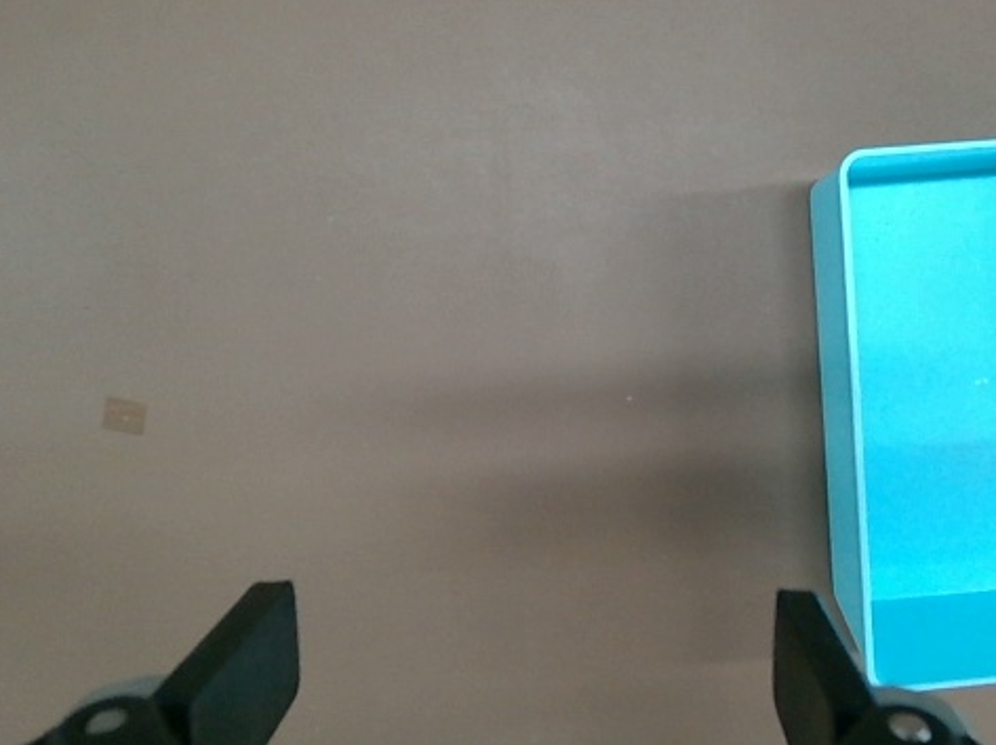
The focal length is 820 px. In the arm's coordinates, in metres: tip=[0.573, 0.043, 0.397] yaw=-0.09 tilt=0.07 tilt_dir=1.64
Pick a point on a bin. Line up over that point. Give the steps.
Bin: pixel (830, 415)
Going straight down, the gripper lands at: (582, 369)
Error right in the picture ≈ 0.164 m
Error up in the picture ≈ -0.030 m
Picture right, in the arm's axes = (cos(yaw), sin(yaw)) = (cos(-0.09), sin(-0.09)) = (0.996, -0.090)
Picture up, in the arm's axes = (-sin(yaw), cos(yaw)) = (0.090, 0.996)
Move = error right × picture right + error up × picture up = 0.164 × (0.996, -0.090) + (-0.030) × (0.090, 0.996) = (0.161, -0.045) m
New position = tip + move = (0.573, 0.043) + (0.161, -0.045) = (0.734, -0.002) m
Length of the move = √(0.161² + (-0.045)²) = 0.167 m
Lined up to begin with (within 0.02 m)? 0.167 ≥ 0.02, so no
